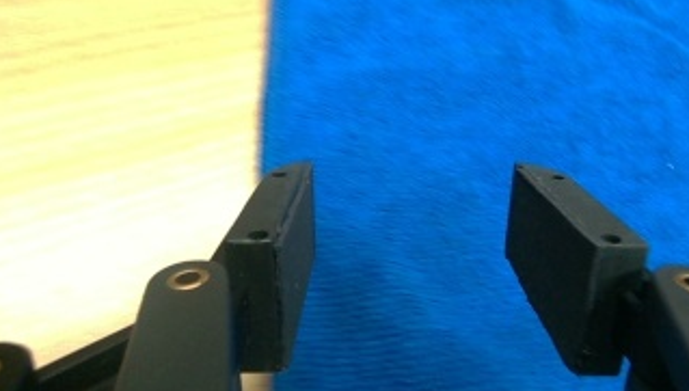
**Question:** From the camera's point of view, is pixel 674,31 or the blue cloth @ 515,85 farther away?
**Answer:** pixel 674,31

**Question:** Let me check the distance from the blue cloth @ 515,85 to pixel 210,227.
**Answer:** 13.2 cm

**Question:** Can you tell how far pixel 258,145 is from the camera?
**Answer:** 16.3 cm

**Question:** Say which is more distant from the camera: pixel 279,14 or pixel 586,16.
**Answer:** pixel 586,16

